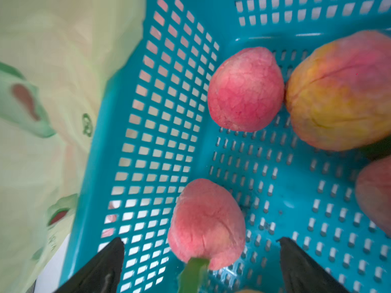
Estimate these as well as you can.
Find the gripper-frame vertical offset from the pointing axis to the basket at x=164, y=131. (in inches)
1.3 up
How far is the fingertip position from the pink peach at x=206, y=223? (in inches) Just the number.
1.2
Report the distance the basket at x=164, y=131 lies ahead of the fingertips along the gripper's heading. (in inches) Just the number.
3.2
